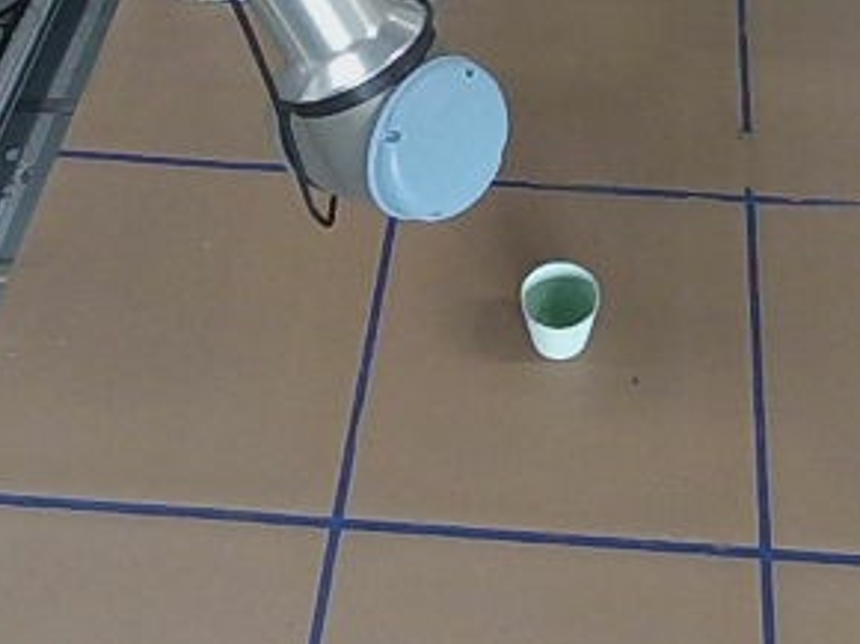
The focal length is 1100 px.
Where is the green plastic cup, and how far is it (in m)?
(559, 298), 1.125 m
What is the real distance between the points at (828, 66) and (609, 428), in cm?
56.0
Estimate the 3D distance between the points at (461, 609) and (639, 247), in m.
0.426
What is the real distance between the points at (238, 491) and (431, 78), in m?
0.519
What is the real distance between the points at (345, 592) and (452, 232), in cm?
39.7
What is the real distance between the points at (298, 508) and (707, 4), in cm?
80.3
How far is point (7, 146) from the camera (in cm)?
232.9
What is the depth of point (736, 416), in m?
1.087
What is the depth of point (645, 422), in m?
1.086
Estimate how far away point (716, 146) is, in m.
1.284
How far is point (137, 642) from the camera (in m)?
0.962
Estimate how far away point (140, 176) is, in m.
1.260
